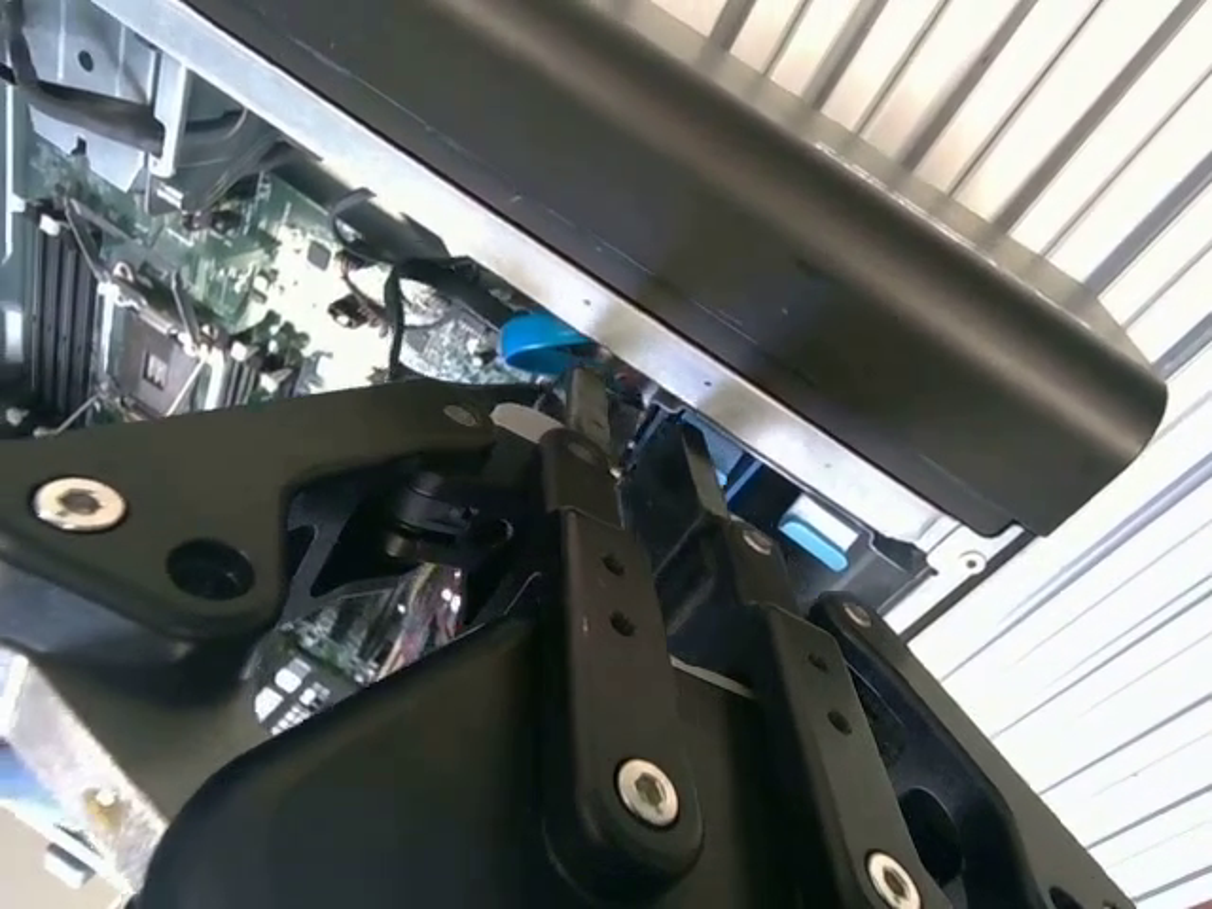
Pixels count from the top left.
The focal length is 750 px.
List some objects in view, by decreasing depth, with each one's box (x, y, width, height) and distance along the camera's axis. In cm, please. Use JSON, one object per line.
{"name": "green circuit board", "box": [27, 136, 503, 254], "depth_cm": 35.0}
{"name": "black cable", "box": [339, 258, 45, 68], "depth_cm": 34.1}
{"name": "black cable", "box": [383, 263, 73, 118], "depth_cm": 33.3}
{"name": "black cable", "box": [328, 187, 66, 80], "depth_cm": 32.6}
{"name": "black cable", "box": [403, 258, 114, 73], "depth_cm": 32.0}
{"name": "black cable", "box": [0, 0, 165, 155], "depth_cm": 20.7}
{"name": "black cable", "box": [182, 133, 117, 81], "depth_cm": 20.7}
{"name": "black cable", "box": [184, 108, 66, 36], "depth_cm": 18.4}
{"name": "blue plastic latch", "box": [780, 515, 68, 57], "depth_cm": 16.1}
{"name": "blue plastic latch", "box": [500, 312, 93, 63], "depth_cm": 16.1}

